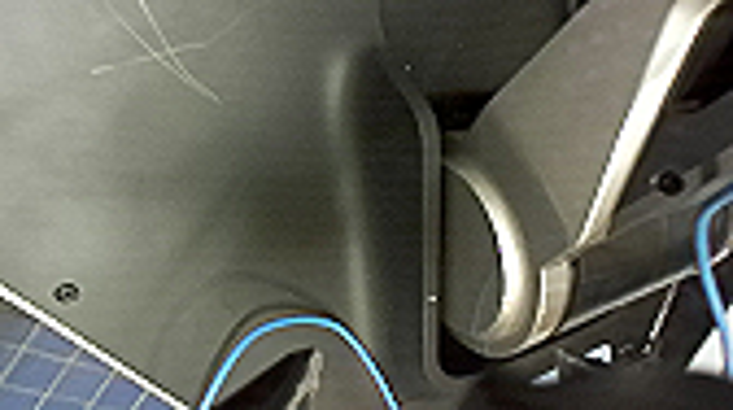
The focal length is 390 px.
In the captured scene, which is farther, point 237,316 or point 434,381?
point 434,381

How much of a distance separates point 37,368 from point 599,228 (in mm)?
616

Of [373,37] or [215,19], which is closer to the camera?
[215,19]

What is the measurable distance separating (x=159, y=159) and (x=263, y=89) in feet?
0.198

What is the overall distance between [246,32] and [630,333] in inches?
16.49

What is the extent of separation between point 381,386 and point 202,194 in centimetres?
16.6

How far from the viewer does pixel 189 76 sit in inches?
7.18

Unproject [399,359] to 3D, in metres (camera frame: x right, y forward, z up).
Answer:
(0.025, 0.251, -0.093)

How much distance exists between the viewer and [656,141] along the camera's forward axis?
5.41 inches

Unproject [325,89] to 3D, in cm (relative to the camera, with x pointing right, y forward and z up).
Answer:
(-1.9, 20.8, 6.7)

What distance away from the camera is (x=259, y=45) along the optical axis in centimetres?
19.3

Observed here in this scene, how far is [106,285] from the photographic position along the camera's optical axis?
18.2cm

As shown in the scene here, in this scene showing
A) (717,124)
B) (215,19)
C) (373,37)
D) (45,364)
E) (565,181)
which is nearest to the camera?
(717,124)

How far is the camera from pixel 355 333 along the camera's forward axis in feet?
0.799

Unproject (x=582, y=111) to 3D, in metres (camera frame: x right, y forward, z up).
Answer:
(0.083, 0.146, 0.039)

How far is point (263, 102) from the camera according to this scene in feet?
0.648

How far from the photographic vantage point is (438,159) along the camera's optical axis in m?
0.200

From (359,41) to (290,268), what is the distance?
13.0cm

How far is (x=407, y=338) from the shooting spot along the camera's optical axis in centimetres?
24.1

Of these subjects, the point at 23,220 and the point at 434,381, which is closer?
the point at 23,220

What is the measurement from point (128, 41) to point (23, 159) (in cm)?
6.6

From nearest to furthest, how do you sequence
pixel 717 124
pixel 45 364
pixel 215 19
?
pixel 717 124 < pixel 215 19 < pixel 45 364

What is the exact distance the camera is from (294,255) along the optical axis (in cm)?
21.8
